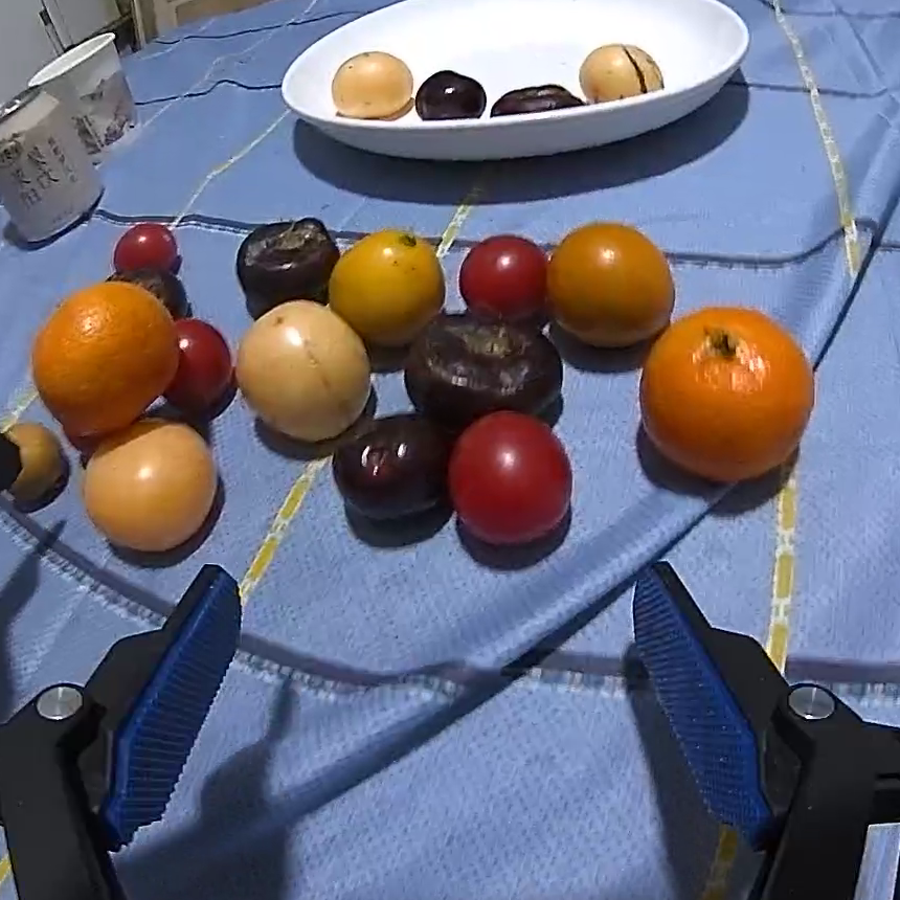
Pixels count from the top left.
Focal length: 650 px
1. Which sits closer to the frame's left border: the red tomato located at [508, 469] or the large orange located at [728, 384]?
The red tomato.
2. If this photo were printed on thin paper and held up to a light, would the red tomato located at [508, 469] look to the right or left of the large orange located at [728, 384] when seen from the back?
Right.
